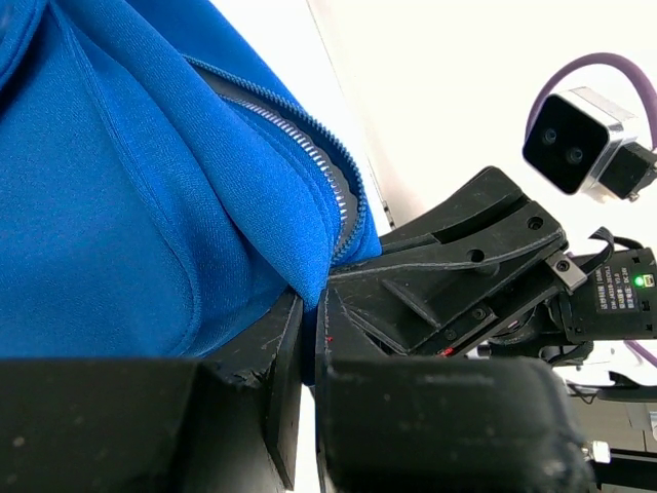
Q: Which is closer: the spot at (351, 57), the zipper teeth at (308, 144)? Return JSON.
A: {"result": "zipper teeth at (308, 144)"}
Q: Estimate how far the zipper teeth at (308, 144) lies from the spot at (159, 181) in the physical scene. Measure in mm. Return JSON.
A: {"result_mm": 51}
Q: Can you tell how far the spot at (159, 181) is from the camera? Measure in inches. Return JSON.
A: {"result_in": 4.6}
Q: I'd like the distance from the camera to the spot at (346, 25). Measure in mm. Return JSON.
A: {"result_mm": 671}
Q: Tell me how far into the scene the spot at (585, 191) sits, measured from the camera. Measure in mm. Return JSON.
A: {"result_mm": 210}
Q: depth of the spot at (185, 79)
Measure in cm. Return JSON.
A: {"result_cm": 11.6}
